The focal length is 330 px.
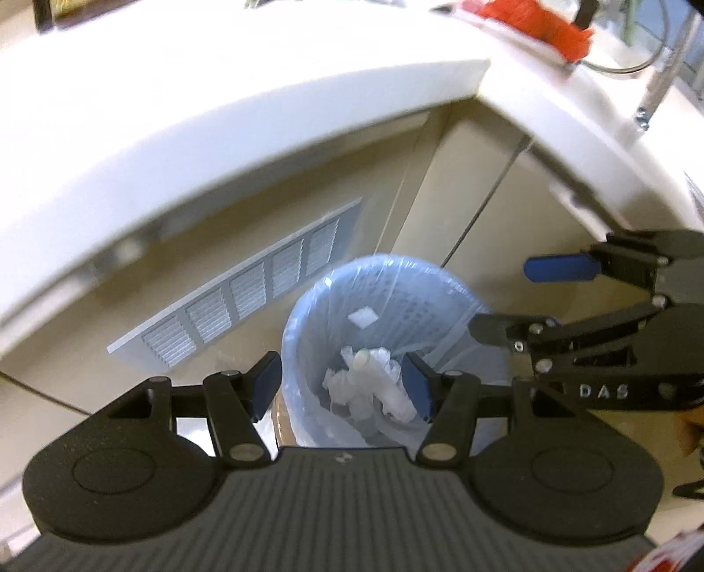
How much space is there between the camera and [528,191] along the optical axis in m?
0.245

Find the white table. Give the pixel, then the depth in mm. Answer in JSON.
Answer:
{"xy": [220, 132], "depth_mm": 103}

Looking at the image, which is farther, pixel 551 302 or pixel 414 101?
pixel 551 302

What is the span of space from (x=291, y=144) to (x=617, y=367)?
0.160m

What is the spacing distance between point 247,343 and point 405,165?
23.1 cm

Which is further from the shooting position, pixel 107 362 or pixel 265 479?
pixel 107 362

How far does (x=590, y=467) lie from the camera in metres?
0.044

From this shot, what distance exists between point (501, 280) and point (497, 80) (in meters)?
0.204

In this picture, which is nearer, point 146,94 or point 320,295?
point 146,94

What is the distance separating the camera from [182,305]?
0.666ft

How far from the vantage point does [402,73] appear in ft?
0.472

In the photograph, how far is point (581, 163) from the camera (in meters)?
0.177

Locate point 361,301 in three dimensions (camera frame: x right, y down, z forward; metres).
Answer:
(0.021, 0.027, 0.401)

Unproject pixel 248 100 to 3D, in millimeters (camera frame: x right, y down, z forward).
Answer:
(-34, -63, 101)

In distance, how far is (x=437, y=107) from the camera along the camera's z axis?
0.239 metres

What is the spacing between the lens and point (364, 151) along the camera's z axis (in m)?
0.222

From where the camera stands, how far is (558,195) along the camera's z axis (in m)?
0.223

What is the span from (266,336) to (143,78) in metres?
0.280
